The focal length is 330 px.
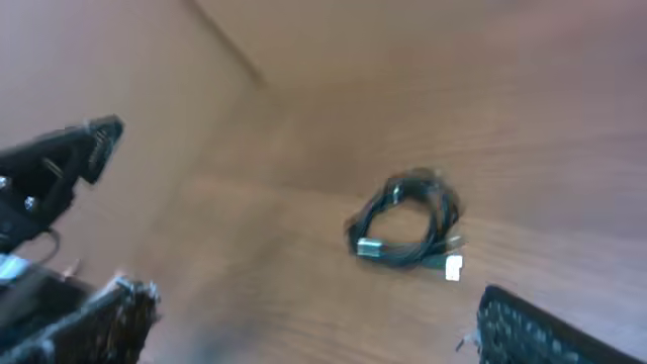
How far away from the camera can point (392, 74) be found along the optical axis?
615 mm

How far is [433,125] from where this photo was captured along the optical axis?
18.54 inches

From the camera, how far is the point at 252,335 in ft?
1.494

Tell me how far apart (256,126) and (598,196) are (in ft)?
2.417

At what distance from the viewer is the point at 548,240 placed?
29.7 centimetres

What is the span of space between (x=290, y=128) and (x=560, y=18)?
0.507 m

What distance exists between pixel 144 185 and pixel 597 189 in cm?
95.4

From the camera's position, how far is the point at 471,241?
0.340 meters

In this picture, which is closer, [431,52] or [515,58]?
[515,58]

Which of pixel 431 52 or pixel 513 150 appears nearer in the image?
pixel 513 150

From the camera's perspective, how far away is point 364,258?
41.2 centimetres

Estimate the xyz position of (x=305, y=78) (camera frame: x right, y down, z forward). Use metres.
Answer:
(-0.039, -0.266, 0.857)

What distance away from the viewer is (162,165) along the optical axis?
92.7 cm

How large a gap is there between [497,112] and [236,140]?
677 millimetres

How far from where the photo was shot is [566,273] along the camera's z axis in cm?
27.5

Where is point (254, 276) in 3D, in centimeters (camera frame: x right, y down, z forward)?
(-10.6, 15.4, 52.5)

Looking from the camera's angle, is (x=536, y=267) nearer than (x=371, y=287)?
Yes
